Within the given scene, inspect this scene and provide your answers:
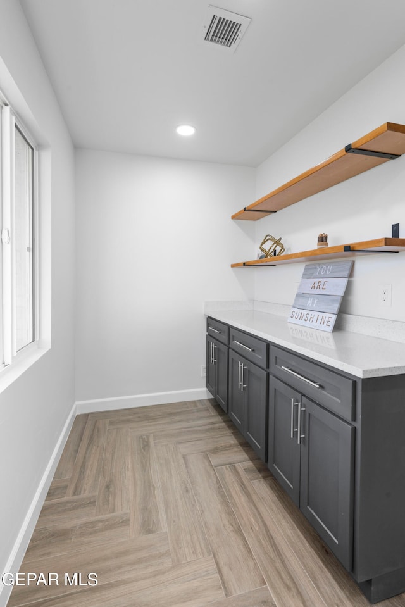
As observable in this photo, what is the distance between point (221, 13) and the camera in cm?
142

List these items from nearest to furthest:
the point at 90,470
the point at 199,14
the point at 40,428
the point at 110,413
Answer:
1. the point at 199,14
2. the point at 40,428
3. the point at 90,470
4. the point at 110,413

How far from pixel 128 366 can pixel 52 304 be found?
48.8 inches

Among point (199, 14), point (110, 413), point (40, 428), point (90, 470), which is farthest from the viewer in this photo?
point (110, 413)

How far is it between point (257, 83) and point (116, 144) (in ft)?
4.53

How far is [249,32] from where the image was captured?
153cm

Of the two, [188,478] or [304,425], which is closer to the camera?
[304,425]

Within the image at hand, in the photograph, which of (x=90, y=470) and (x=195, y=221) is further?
(x=195, y=221)

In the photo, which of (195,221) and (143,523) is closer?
(143,523)

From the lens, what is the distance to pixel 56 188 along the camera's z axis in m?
2.05

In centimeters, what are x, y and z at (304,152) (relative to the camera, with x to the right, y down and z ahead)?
(81, -119, 244)

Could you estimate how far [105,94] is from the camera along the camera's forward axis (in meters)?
2.04

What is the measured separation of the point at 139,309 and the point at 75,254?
30.5 inches

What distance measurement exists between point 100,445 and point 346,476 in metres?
1.80

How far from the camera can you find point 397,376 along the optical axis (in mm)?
1191

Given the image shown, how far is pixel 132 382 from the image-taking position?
3.04 metres

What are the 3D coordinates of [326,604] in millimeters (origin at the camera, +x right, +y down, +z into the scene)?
(477, 1159, 1189)

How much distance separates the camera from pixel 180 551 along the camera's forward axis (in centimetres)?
143

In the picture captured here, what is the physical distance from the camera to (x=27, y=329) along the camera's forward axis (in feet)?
5.78

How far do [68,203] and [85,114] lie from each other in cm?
66

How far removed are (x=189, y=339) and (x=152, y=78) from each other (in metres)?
2.18

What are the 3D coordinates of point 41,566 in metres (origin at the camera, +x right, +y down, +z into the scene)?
(-0.70, 1.15, 1.35)

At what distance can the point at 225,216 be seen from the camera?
3223 millimetres
